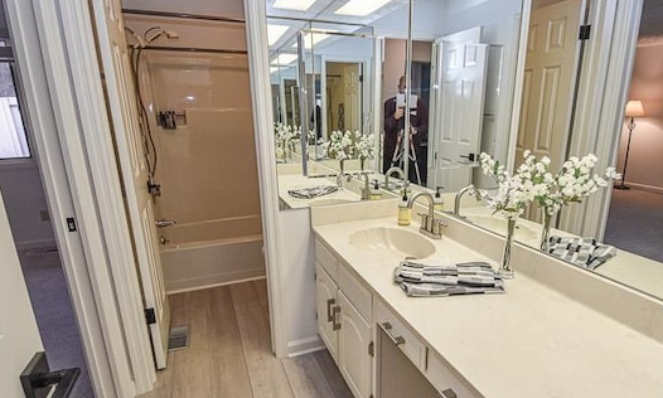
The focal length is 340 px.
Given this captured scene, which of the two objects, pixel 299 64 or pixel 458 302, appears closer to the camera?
pixel 458 302

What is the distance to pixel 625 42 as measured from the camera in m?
0.98

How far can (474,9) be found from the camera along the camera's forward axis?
5.13 feet

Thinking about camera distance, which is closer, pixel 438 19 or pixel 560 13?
pixel 560 13

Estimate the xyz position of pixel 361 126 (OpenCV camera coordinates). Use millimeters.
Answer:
(192, -466, 2177)

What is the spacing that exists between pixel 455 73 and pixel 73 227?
1.94m

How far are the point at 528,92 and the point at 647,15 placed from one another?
423mm

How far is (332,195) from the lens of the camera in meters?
2.09

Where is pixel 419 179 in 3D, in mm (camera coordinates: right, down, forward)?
(518, -118, 2013)

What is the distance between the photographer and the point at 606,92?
104 cm

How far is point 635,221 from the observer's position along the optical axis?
1012 mm

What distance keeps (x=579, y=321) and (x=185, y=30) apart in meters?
3.08

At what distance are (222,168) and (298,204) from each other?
1.49 metres

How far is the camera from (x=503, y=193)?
1.28 meters

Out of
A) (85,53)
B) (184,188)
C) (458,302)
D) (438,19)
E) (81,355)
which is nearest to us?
(458,302)

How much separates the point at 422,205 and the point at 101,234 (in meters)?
1.58

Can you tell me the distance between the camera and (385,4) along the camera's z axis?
1.94 meters

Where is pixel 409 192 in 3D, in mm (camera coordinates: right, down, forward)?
(462, -44, 2030)

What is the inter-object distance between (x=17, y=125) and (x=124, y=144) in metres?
2.88

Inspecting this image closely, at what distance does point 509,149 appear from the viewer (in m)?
1.40

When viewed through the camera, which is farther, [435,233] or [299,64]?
[299,64]

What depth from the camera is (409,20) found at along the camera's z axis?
1.88m

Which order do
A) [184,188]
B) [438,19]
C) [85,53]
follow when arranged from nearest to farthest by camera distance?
[85,53]
[438,19]
[184,188]
